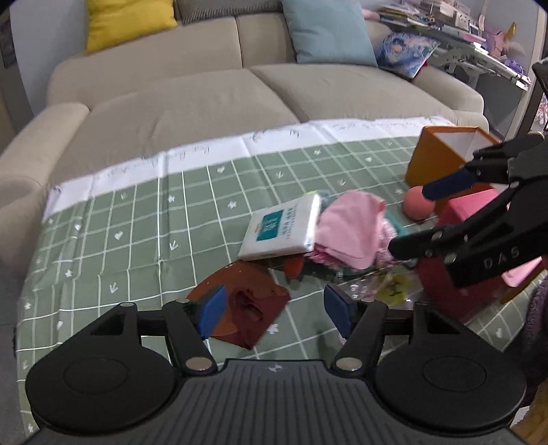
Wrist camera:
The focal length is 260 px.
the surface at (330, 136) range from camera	52.0 centimeters
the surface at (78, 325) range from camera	23.7 centimeters
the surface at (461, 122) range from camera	76.9 centimeters
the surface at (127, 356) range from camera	5.4 centimeters
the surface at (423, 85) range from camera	89.7 centimeters
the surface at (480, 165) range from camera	14.4 centimeters
